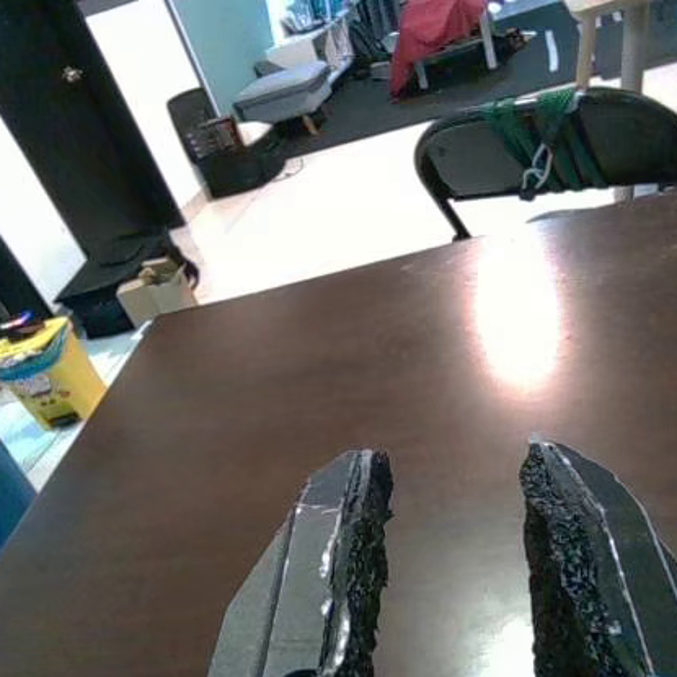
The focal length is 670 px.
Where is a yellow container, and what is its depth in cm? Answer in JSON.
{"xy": [44, 366], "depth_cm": 154.6}
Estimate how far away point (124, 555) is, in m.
0.414
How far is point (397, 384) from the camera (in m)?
0.473
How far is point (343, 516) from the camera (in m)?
0.087
